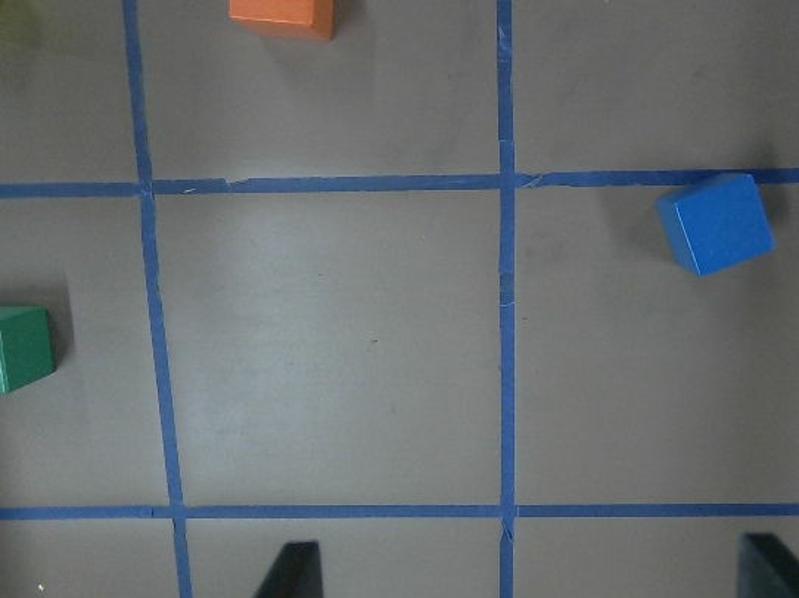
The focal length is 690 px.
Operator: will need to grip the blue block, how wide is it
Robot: ~5.7 cm
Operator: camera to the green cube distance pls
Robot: ~45.6 cm
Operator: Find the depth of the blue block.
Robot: ~40.6 cm
